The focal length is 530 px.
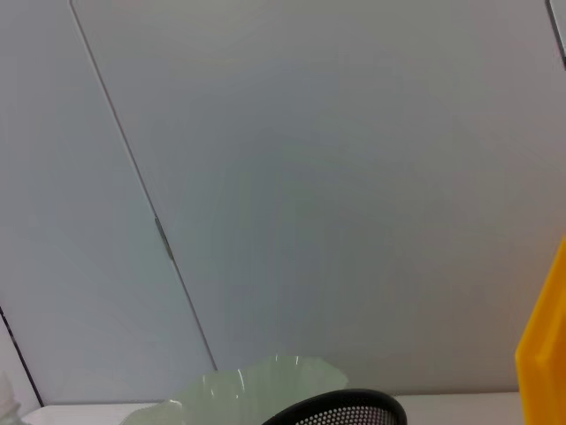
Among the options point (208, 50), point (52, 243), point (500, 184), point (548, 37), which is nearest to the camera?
point (548, 37)

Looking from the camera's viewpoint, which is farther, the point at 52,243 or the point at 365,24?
the point at 52,243

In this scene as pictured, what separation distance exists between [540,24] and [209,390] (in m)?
0.399

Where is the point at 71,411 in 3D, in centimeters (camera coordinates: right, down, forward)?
(-30.2, 27.4, 74.9)

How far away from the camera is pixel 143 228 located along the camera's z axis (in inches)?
22.67

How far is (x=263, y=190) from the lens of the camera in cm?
47.7

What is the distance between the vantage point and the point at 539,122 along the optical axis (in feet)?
1.154

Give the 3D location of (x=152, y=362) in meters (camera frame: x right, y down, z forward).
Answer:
(-0.162, 0.177, 0.642)

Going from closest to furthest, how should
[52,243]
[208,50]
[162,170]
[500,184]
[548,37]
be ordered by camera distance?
1. [548,37]
2. [500,184]
3. [208,50]
4. [162,170]
5. [52,243]

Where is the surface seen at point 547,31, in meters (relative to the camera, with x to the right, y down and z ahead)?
(0.159, -0.112, 0.333)

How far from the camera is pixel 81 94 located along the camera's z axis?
562 millimetres

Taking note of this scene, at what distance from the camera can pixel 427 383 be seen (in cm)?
45.8

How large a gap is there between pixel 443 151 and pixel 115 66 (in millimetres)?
326

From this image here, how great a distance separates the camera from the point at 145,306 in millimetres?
616

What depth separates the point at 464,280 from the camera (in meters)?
0.412

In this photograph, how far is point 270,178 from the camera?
1.539 feet

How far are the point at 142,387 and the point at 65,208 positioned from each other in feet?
0.781

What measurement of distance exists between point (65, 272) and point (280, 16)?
0.445 metres

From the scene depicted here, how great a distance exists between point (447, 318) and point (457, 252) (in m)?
0.058

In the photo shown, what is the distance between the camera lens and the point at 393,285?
44.2 cm

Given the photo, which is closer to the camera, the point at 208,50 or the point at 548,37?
the point at 548,37

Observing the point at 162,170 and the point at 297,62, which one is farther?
the point at 162,170

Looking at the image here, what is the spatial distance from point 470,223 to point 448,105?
3.45 inches
